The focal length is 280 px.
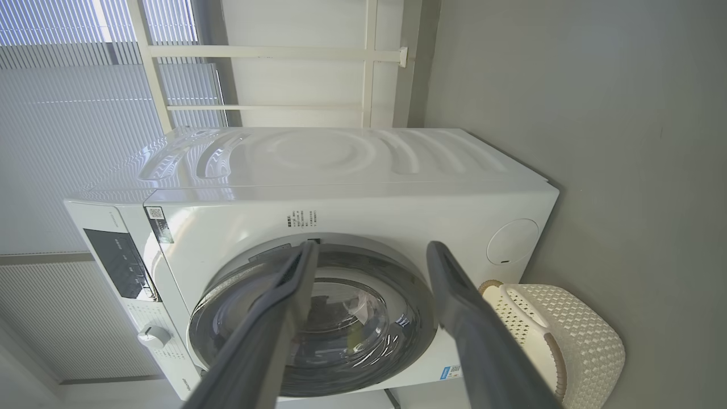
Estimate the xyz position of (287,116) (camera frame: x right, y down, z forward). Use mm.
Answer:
(-292, -334, 1074)

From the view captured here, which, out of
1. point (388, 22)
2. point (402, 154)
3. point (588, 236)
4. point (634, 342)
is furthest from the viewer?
point (388, 22)

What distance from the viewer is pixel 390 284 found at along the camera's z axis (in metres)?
0.441

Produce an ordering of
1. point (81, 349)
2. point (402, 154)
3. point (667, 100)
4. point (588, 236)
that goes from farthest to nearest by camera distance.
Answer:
point (81, 349), point (402, 154), point (588, 236), point (667, 100)

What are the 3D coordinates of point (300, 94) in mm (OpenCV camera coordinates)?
(-233, -403, 1037)

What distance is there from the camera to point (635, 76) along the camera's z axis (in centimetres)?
35.2

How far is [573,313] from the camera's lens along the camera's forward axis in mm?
403

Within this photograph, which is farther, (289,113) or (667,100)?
(289,113)

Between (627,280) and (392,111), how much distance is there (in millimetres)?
923

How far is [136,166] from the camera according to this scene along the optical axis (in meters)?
0.460

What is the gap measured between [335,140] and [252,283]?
338 millimetres

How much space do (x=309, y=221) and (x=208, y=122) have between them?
0.884 metres

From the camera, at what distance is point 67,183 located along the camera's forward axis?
3.640 feet

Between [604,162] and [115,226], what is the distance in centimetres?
71.4

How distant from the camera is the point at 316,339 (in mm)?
648

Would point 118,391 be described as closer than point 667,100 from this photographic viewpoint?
No

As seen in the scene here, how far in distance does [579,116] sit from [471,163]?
0.182m

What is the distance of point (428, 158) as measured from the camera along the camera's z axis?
1.809ft

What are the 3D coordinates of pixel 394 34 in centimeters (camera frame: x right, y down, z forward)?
(11.8, -62.4, 102.4)

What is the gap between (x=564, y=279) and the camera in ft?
1.584

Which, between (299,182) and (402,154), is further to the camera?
(402,154)

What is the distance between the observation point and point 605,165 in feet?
1.322

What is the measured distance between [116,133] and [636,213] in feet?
4.987
